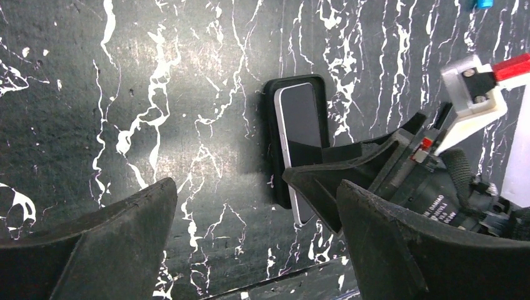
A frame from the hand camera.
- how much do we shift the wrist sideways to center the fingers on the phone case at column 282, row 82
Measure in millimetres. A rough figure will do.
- Something like 26 mm right.
